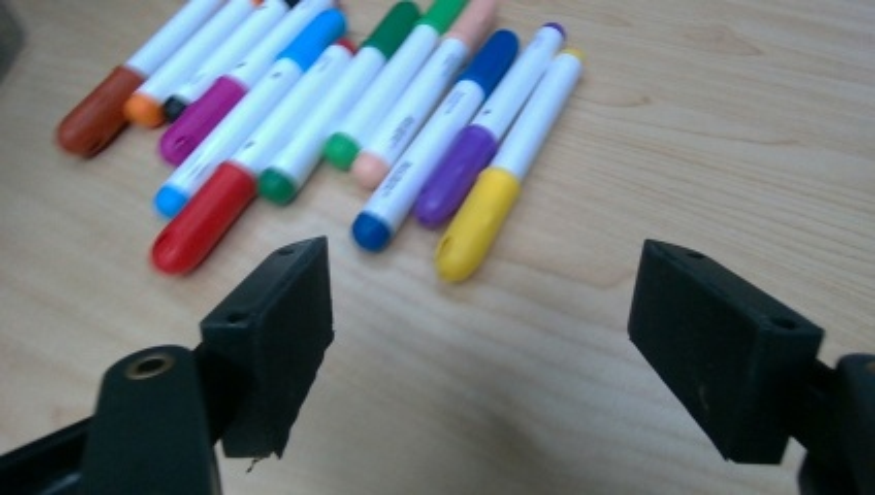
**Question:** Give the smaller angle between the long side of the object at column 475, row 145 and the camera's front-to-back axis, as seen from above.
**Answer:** 29 deg

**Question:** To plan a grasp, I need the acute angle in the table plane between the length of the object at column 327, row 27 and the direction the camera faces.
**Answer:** 23 deg

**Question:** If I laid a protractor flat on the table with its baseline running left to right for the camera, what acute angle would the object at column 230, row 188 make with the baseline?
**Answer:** 67 deg

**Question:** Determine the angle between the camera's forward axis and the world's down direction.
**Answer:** 31 deg

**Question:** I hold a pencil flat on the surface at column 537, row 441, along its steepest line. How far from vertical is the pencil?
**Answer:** 90 deg

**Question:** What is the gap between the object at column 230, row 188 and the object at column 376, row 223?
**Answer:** 4.3 cm

